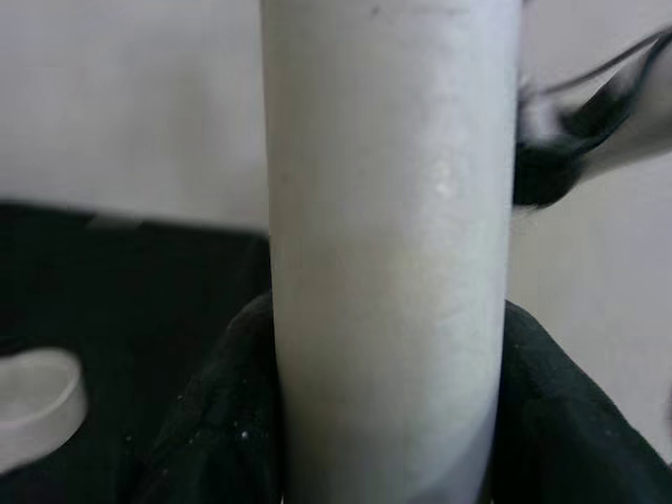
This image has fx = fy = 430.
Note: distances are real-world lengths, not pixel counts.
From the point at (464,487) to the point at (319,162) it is 0.051 m.
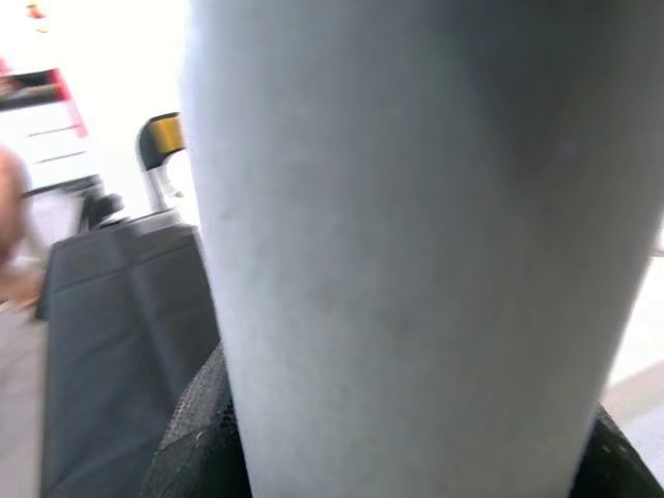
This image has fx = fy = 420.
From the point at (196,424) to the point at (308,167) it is 0.043 m.
